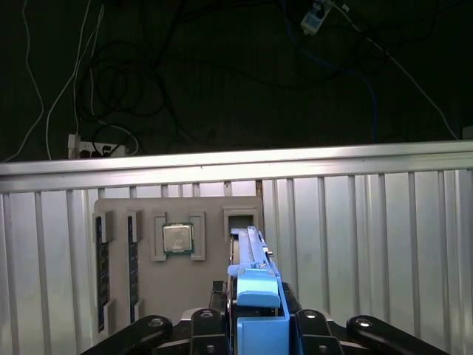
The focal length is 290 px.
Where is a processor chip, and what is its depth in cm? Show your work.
Position in the image: (178, 236)
Endpoints: (177, 223), (178, 253)
Apparent span = sqrt((178 - 177)**2 + (253 - 223)**2) = 30 px
Real span ~ 3.6 cm
Depth = focal length * real span / apparent span = 290 * 3.6 / 30 = 34.8 cm
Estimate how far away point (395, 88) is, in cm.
123.6
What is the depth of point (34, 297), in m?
0.37
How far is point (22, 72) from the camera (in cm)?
119.1
